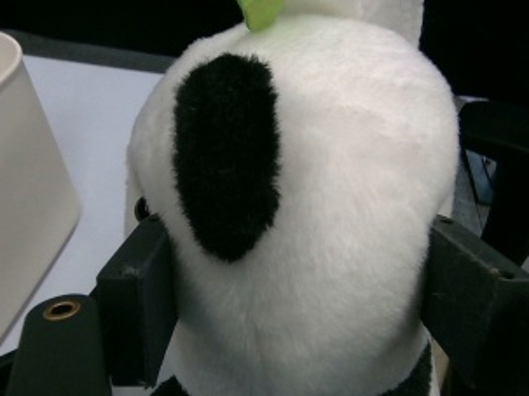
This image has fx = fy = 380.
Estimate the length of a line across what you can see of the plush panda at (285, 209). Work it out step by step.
Actual size ≈ 7.8 cm
Opposite edges: (135, 209), (439, 209)
Apparent size = 439 − 135 = 304 px
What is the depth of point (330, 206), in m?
0.079
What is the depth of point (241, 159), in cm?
8.1
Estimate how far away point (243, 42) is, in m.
0.092
